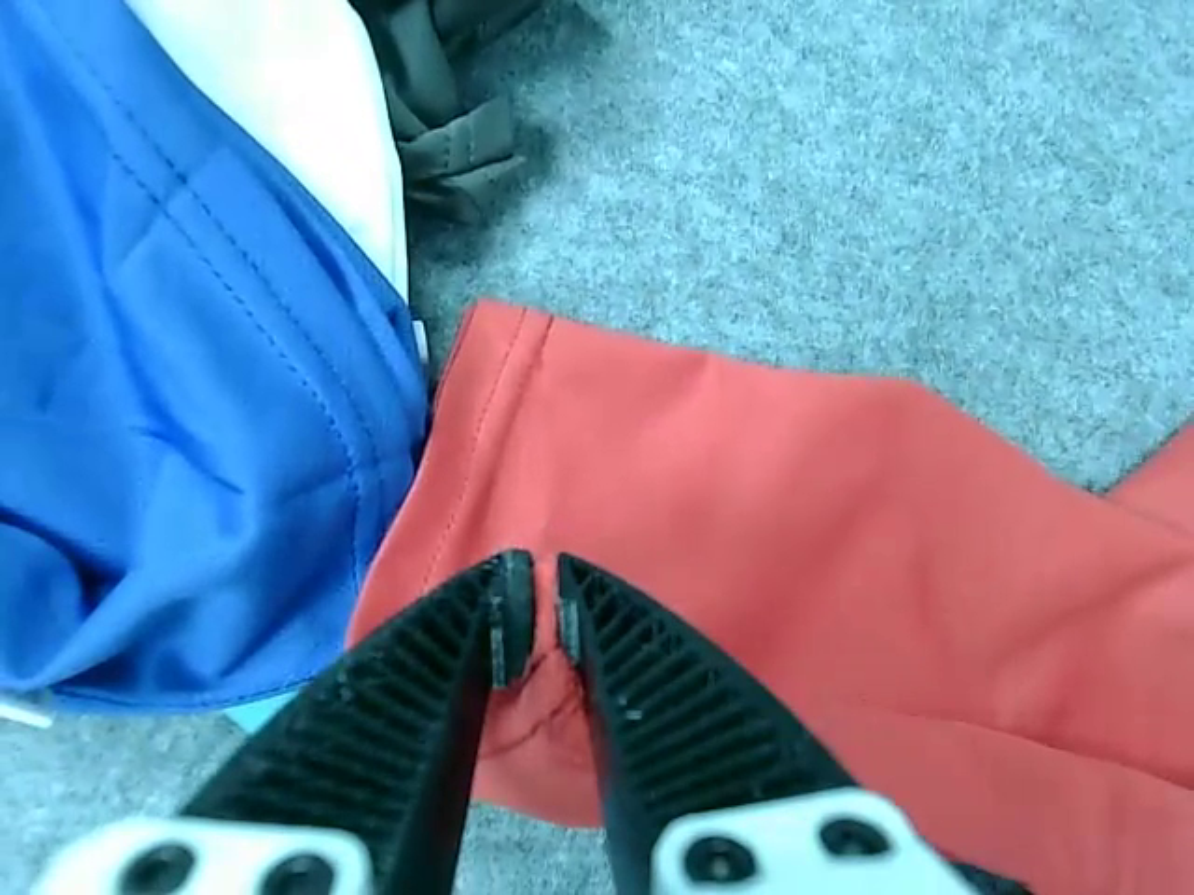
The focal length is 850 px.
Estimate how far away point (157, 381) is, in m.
0.160
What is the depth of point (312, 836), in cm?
7.5
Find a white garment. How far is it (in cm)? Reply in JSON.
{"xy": [288, 66], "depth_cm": 17.0}
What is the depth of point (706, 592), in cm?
19.3
